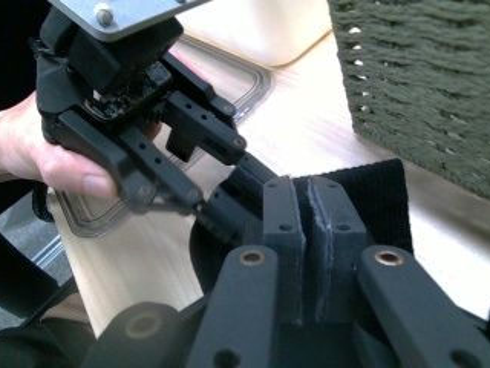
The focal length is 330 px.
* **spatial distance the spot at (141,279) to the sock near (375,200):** 15 cm
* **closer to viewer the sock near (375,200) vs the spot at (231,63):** The sock near (375,200)
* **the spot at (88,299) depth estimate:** 22 cm
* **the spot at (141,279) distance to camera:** 21 cm
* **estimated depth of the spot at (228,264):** 7 cm
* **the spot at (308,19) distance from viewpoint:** 27 cm
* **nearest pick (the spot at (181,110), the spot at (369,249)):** The spot at (369,249)
